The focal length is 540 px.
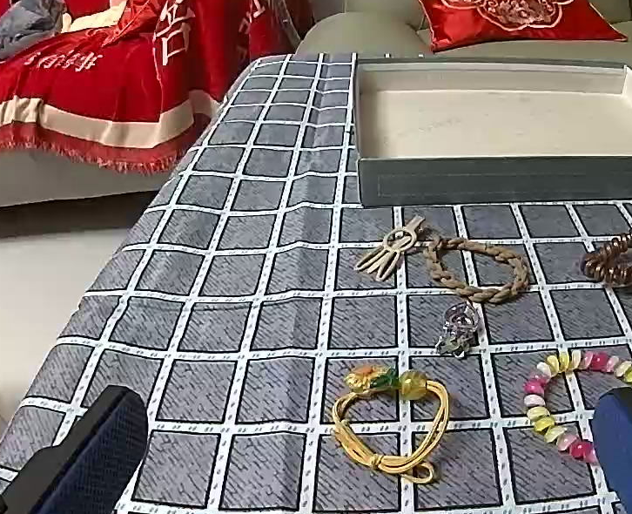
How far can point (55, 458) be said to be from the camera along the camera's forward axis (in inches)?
3.21

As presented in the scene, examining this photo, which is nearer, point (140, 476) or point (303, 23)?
point (140, 476)

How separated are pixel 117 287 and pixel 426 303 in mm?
178

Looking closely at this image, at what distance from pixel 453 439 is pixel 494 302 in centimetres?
8.8

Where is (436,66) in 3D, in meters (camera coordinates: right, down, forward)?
(0.115, -0.185, 0.489)

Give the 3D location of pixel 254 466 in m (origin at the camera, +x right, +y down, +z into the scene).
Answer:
(-0.027, 0.087, 0.211)

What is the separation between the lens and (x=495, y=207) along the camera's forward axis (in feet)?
1.111

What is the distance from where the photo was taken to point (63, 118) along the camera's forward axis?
3.422 ft

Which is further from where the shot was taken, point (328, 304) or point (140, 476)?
point (328, 304)

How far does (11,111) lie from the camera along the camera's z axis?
103.4cm

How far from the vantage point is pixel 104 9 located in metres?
1.413

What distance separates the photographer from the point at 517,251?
11.90 inches

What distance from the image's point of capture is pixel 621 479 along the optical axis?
86 millimetres

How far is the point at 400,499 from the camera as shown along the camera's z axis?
0.628ft

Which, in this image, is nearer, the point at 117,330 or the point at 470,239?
the point at 117,330

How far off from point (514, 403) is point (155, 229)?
245 mm

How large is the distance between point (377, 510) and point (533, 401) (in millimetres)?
82

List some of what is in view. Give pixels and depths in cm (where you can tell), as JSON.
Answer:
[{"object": "brown bead bracelet", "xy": [627, 261]}, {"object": "yellow cord bracelet", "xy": [392, 422]}, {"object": "braided rope bracelet", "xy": [477, 270]}, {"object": "empty grey tray", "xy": [547, 174], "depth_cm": 32.5}, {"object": "pastel bead bracelet", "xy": [599, 408]}, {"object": "grey checked cloth", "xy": [277, 512], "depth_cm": 19.1}]
